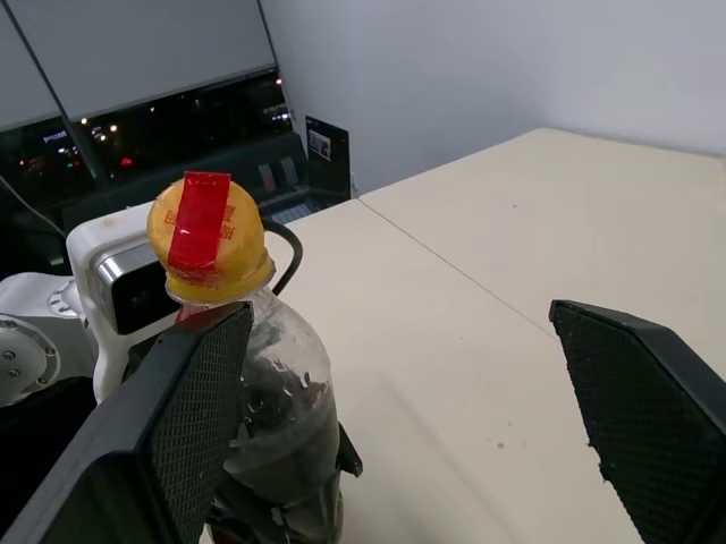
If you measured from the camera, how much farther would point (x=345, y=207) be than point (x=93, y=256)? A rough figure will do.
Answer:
Point (x=345, y=207) is farther by 57 centimetres.
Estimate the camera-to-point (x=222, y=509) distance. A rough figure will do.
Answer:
Approximately 16 centimetres.
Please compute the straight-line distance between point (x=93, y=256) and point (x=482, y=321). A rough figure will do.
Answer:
Somewhere around 32 centimetres.
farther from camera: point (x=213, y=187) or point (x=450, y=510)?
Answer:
Point (x=450, y=510) is farther.
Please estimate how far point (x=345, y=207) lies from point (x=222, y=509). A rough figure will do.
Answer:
Just about 59 centimetres.
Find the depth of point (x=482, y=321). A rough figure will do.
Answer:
The camera is 40 centimetres from point (x=482, y=321).
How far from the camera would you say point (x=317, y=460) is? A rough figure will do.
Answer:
15 centimetres from the camera.
